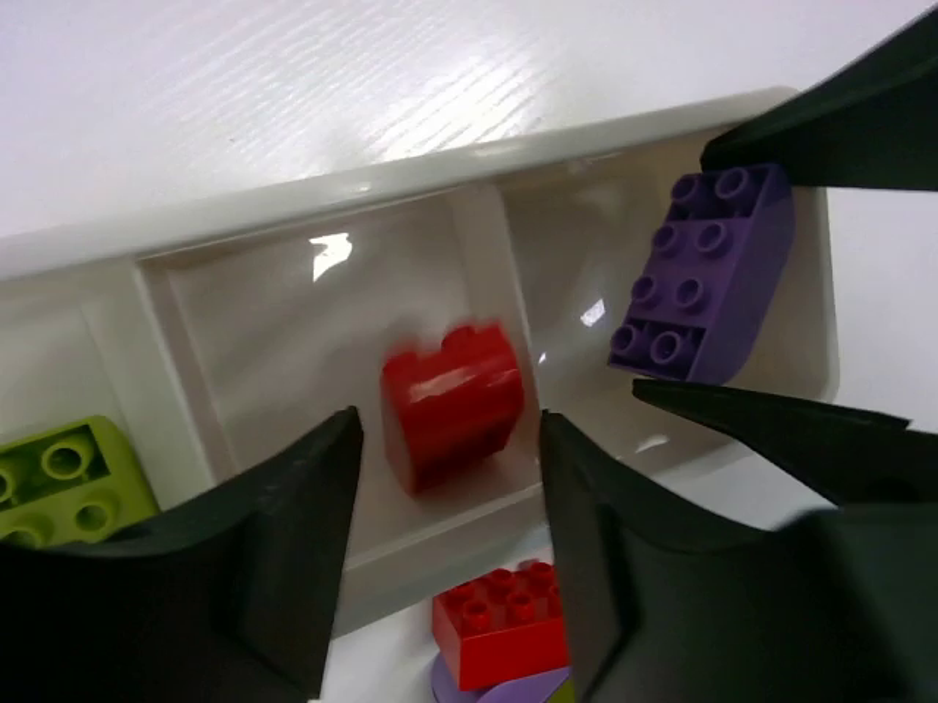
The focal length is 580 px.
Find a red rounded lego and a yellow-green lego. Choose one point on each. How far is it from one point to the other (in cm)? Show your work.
Red rounded lego: pixel (452, 403), depth ≈ 14.9 cm
Yellow-green lego: pixel (59, 475), depth ≈ 13.7 cm
Gap in the image plane ≈ 9.6 cm
Depth gap = 14.9 − 13.7 = 1.2 cm
Distance = √(gap in the image plane² + depth gap²) = √(9.6² + 1.2²) = 9.7 cm
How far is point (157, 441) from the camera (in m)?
0.162
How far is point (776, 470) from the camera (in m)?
0.256
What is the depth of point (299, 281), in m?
0.170
